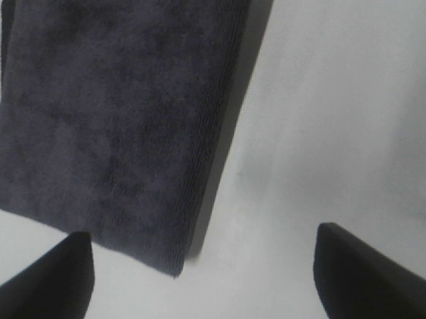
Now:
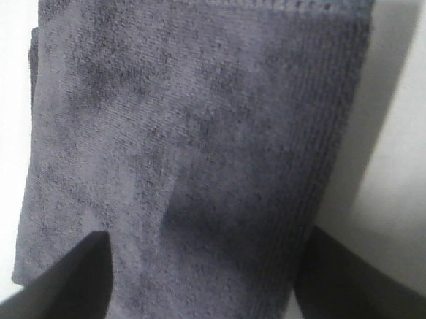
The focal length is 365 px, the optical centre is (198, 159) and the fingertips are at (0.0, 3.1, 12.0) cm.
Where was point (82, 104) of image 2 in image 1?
[59, 37]
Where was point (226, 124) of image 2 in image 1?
[175, 36]
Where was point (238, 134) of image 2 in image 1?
[183, 41]
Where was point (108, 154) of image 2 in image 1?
[81, 73]
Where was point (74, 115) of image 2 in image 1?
[51, 46]
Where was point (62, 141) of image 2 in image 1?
[37, 70]
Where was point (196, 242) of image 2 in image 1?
[154, 121]
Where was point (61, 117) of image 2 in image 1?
[39, 49]
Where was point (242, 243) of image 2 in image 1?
[188, 109]
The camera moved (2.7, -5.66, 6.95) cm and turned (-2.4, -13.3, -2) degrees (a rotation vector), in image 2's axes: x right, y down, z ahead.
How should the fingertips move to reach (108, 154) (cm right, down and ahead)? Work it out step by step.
Same point in image 1: (81, 73)
Lens distortion: small
Without the rotation = (81, 73) rotated by (2.4, 13.3, 2) degrees = (172, 58)
Parallax in y = 58 - 154 = -96 px
Pixels from centre = 58 - 159 = -101 px
Depth = (focal length × move down - pixels from centre × move ahead) / parallax = (365 × (-5.66) - (-101) × 6.95) / (-96) = (-2065.9 - (-701.95)) / (-96) = -1363.95 / (-96) = 14.2 cm
Right of the camera = (x - centre x) × depth / focal length = (108 - 198) × 14.2 / 365 = -3.5 cm
Down from the camera = (y - centre y) × depth / focal length = (154 - 159) × 14.2 / 365 = -0.2 cm
Offset = (right, down, depth) - fingertips = (-3.5, -0.2, 14.2) - (0.0, 3.1, 12.0) = (-3.5, -3.3, 2.2) cm
Between the fingers? no
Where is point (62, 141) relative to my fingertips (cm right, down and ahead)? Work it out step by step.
Same point in image 1: (37, 70)
Lens distortion: small
Without the rotation = (37, 70) rotated by (2.4, 13.3, 2) degrees = (132, 57)
Parallax in y = 57 - 141 = -84 px
Pixels from centre = 57 - 159 = -102 px
Depth = (focal length × move down - pixels from centre × move ahead) / parallax = (365 × (-5.66) - (-102) × 6.95) / (-84) = (-2065.9 - (-708.9)) / (-84) = -1357 / (-84) = 16.2 cm
Right of the camera = (x - centre x) × depth / focal length = (62 - 198) × 16.2 / 365 = -6.0 cm
Down from the camera = (y - centre y) × depth / focal length = (141 - 159) × 16.2 / 365 = -0.8 cm
Offset = (right, down, depth) - fingertips = (-6.0, -0.8, 16.2) - (0.0, 3.1, 12.0) = (-6.0, -3.9, 4.2) cm
Between the fingers? no
